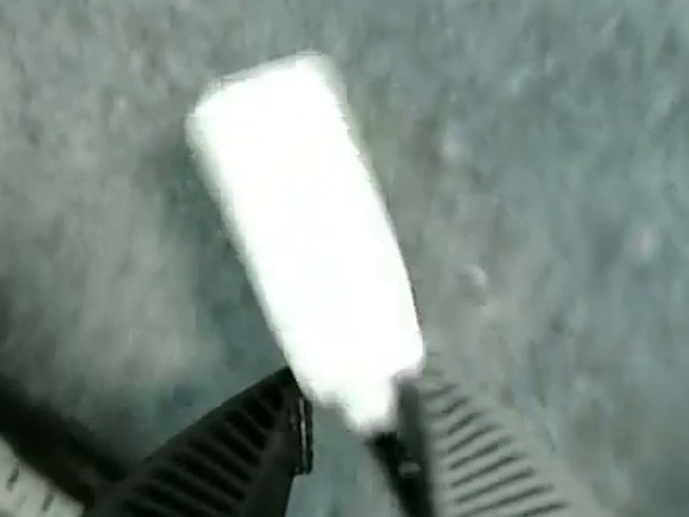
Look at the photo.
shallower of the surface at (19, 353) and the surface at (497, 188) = The surface at (497, 188).
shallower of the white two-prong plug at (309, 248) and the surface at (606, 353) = The white two-prong plug at (309, 248).
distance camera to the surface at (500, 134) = 12.3 cm.
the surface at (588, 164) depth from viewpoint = 12.1 cm.
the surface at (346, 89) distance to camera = 12.6 cm.
